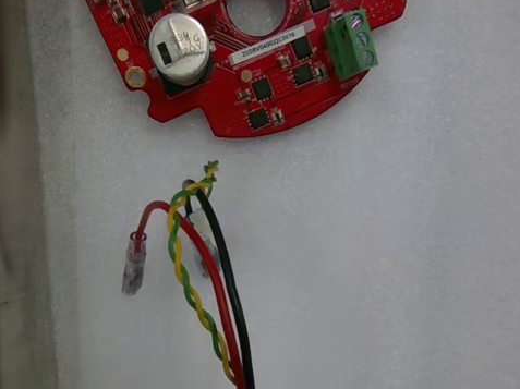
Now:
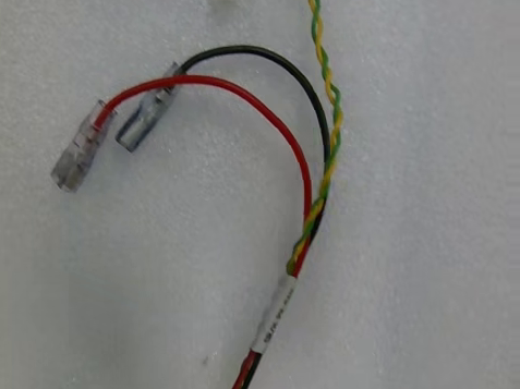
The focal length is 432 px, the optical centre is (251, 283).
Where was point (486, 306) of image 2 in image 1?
out of view
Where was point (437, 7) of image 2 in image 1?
[453, 173]
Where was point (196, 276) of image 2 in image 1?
[265, 363]
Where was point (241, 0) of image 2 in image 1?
[311, 168]
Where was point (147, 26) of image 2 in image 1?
[243, 184]
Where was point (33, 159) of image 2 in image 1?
[151, 273]
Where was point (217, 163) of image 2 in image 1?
[287, 280]
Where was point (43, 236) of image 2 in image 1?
[151, 329]
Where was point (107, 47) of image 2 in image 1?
[213, 198]
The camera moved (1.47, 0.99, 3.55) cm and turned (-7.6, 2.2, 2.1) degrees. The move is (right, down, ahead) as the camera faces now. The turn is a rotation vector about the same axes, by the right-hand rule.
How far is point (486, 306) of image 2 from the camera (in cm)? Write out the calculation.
Same point in image 1: out of view, so can't triangulate
Depth ≈ 13.1 cm
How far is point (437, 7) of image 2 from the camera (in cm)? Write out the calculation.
Same point in image 1: (453, 173)
Lens distortion: too large to triangulate
Depth ≈ 10.4 cm
